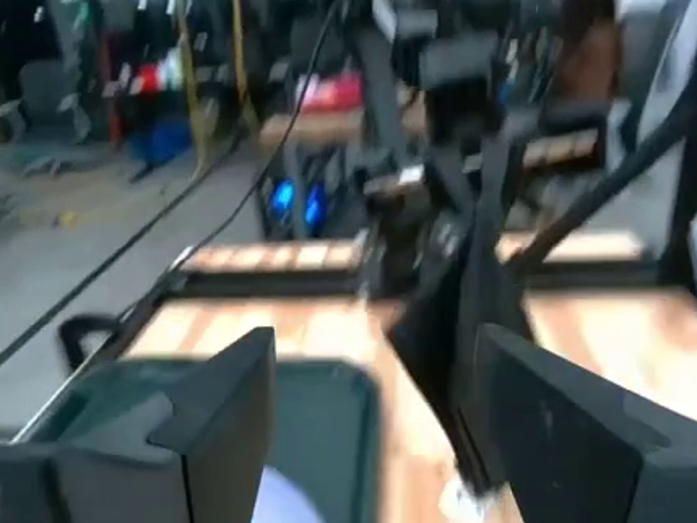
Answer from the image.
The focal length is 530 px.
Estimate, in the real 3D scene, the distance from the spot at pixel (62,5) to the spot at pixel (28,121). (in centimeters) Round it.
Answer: 112 centimeters
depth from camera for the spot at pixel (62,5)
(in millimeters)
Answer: Approximately 4450 millimeters.
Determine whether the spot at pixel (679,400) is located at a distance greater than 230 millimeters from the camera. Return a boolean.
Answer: True
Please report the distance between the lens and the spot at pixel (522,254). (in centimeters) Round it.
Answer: I'd say 71 centimeters.
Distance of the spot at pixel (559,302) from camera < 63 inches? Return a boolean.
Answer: True
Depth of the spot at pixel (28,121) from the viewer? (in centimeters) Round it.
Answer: Somewhere near 484 centimeters.
